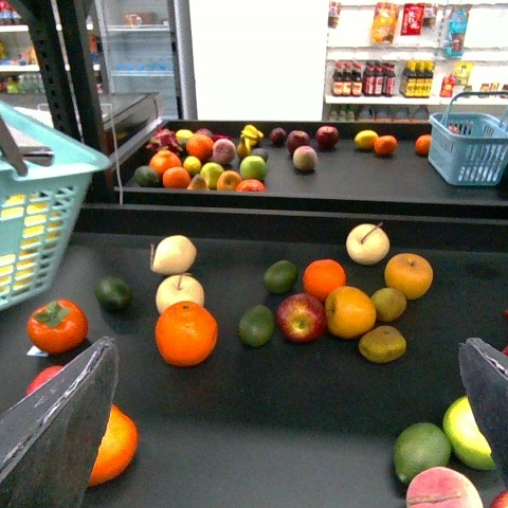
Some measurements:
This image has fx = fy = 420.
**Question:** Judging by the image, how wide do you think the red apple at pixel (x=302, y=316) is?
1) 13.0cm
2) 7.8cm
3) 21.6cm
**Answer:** 2) 7.8cm

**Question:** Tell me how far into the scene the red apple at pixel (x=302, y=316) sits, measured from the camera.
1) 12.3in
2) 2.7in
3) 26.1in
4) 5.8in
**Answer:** 3) 26.1in

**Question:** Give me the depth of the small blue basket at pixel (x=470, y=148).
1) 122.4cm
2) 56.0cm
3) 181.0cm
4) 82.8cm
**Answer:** 1) 122.4cm

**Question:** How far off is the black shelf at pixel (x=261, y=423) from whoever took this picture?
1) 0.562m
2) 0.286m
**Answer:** 1) 0.562m

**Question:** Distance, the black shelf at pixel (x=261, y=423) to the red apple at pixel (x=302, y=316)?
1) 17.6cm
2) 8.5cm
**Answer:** 1) 17.6cm

